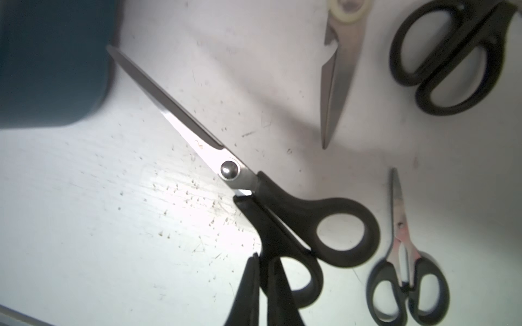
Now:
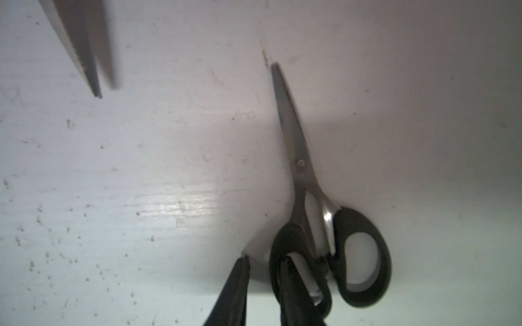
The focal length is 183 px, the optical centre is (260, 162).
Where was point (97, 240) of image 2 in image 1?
hidden
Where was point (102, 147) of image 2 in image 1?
[302, 176]
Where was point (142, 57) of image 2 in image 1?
[349, 141]
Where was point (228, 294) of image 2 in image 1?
on the gripper
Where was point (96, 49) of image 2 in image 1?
[328, 128]
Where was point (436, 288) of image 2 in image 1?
out of view
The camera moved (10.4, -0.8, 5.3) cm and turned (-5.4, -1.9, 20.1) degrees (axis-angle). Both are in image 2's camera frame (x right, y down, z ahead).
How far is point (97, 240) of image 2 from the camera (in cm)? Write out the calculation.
Same point in image 1: hidden, so can't triangulate
Depth ≈ 9.0 cm
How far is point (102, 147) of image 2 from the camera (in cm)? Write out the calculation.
Same point in image 1: (302, 176)
Lens distortion: small
With the camera's turn undone = (302, 176) rotated by (5.4, 1.9, -20.1) degrees = (308, 143)
Parallax in x = 308 − 102 = 206 px
Pixels from centre = 308 − 260 = 48 px
Depth = (focal length × move right − pixels from centre × move ahead) / parallax = (183 × 10.4 − 48 × 5.3) / 206 = (1903.2 − 254.4) / 206 = 1648.8 / 206 = 8.0 cm
